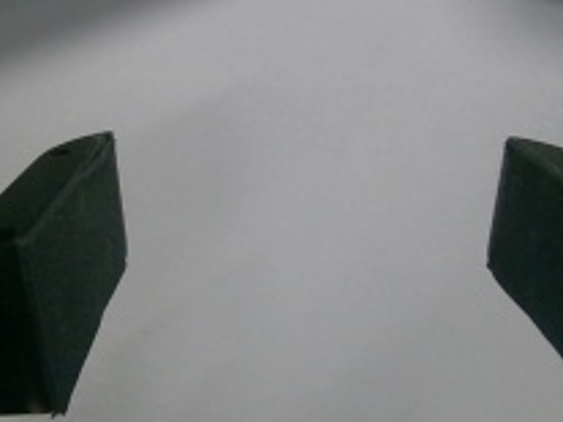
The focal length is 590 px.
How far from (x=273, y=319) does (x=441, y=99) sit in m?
0.122

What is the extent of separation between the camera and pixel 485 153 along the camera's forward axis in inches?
9.67

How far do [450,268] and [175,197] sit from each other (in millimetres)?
104

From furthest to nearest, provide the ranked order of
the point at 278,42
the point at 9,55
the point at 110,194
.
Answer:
the point at 278,42, the point at 9,55, the point at 110,194

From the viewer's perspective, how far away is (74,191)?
0.274 ft

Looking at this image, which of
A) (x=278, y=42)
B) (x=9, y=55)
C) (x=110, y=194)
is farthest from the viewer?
(x=278, y=42)

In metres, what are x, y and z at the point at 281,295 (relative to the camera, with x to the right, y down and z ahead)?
(0.000, 0.027, 0.194)

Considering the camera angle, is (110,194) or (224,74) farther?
(224,74)

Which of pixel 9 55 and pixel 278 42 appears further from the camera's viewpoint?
pixel 278 42

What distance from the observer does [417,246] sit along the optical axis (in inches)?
8.61

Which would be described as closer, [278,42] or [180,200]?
[180,200]

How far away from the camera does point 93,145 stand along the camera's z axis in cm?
9.6

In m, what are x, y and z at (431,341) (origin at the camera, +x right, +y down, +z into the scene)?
(0.052, 0.045, 0.207)

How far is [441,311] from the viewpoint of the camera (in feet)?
0.696

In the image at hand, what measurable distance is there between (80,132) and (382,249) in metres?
0.111

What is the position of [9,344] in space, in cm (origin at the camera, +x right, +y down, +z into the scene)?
(-3.4, 1.7, 7.3)

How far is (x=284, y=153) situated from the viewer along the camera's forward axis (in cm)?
21.4

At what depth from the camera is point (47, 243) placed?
0.075m

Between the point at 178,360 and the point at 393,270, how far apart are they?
0.082m

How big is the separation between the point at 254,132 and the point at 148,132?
38mm

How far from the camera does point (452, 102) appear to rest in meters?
0.250

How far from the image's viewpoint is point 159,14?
217 mm

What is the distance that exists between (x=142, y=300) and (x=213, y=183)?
4.6 cm
